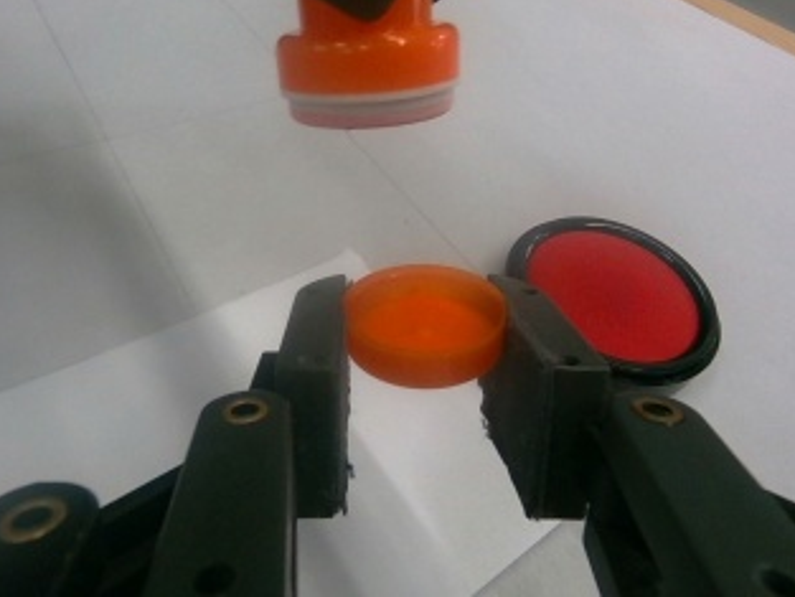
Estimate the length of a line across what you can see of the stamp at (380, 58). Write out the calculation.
Physical span ≈ 2.5 cm
Opposite edges: (278, 58), (458, 58)
Span in pixels = 458 − 278 = 180 px
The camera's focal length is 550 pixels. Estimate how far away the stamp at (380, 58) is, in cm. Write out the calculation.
Distance = focal length × physical span / span in pixels = 550 × 2.5 / 180 = 7.6 cm
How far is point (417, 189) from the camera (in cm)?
21.9
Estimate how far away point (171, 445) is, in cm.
14.3
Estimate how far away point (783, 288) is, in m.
0.203
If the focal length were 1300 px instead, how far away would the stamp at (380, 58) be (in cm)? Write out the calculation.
Distance = focal length × physical span / span in pixels = 1300 × 2.5 / 180 = 18.1 cm
